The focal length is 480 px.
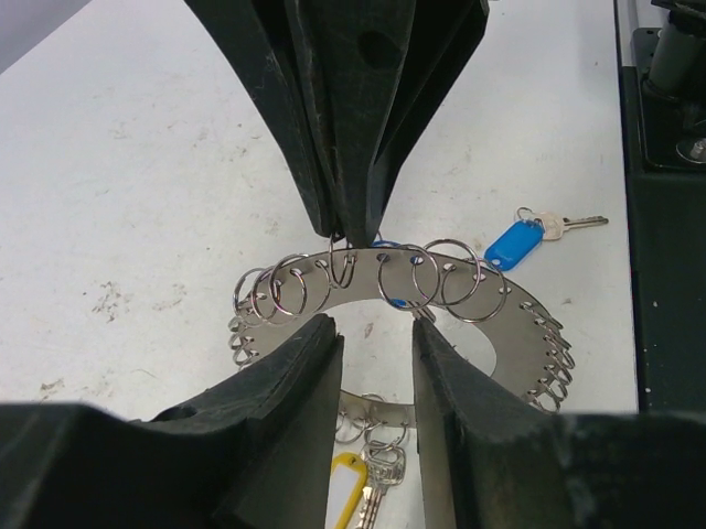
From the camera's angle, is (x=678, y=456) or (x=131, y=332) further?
(x=131, y=332)

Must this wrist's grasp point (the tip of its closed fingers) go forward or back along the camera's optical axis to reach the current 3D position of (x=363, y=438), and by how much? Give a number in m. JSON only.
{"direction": "forward", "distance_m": 0.111}

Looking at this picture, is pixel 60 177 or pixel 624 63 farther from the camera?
pixel 60 177

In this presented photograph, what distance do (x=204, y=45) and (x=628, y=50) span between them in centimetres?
46.2

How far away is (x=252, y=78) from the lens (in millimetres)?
110

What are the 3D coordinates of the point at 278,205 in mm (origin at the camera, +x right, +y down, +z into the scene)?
(-58, -47, 386)

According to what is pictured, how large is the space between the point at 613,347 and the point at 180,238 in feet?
1.034

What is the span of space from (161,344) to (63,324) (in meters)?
0.082

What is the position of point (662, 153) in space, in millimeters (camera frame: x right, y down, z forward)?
(231, -83, 338)

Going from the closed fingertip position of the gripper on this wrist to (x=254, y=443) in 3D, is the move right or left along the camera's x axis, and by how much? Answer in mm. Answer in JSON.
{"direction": "left", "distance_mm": 19}

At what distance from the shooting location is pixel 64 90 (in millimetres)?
563

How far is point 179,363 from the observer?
31.2cm

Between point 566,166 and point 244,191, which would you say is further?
point 244,191

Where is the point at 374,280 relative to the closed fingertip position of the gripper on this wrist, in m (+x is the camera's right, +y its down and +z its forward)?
(0.001, -0.013, 0.016)

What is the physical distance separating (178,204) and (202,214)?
2.8 cm

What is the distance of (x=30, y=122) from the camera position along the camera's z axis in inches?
20.87

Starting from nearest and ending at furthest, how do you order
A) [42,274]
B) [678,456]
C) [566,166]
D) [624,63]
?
[678,456] < [566,166] < [42,274] < [624,63]

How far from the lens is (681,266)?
286 mm

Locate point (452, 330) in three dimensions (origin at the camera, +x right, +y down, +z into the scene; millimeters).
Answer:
(61, 40, 287)

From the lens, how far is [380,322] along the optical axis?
0.303 m

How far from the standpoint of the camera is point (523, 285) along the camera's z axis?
0.300m

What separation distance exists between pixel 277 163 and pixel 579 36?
32.7 centimetres

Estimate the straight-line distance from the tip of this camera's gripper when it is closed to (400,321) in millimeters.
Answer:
155

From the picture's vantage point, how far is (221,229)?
1.244 feet

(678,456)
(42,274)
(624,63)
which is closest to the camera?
(678,456)

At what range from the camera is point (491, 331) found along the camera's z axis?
16.8 centimetres

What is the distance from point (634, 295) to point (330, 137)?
25.1 centimetres
